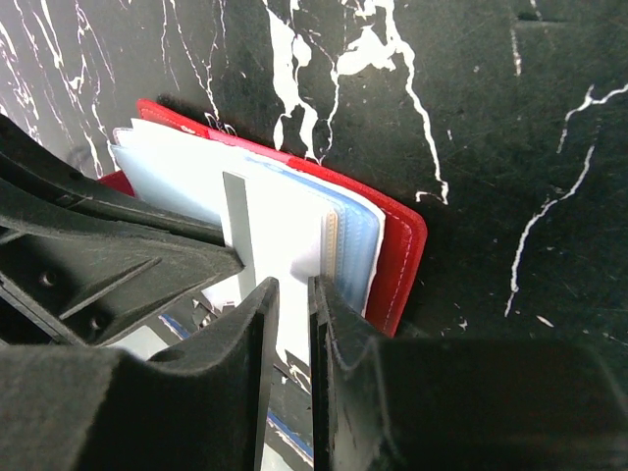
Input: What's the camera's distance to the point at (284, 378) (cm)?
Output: About 24.9 centimetres.
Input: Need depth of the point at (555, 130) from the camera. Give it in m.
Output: It's roughly 0.085 metres from the lens.
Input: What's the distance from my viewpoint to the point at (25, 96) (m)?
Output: It's about 0.333 metres away.
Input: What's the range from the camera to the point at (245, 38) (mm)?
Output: Roughly 133 millimetres.
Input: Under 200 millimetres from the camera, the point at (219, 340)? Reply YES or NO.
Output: YES
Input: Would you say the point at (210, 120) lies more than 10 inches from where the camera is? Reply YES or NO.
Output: NO
